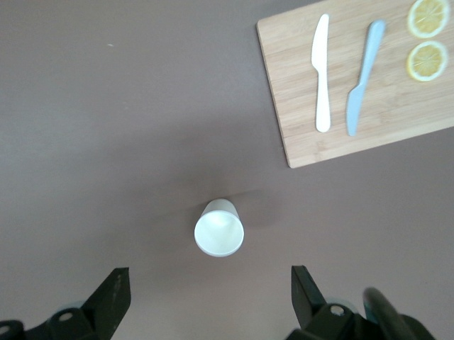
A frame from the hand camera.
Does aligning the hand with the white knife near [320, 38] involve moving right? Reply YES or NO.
YES
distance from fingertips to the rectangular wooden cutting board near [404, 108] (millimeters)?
439 mm
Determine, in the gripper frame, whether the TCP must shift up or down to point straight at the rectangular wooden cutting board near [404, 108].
up
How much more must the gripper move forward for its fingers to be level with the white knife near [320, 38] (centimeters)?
27.8 cm
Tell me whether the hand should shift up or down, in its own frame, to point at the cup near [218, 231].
down
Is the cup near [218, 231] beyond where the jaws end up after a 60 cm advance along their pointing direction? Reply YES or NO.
NO
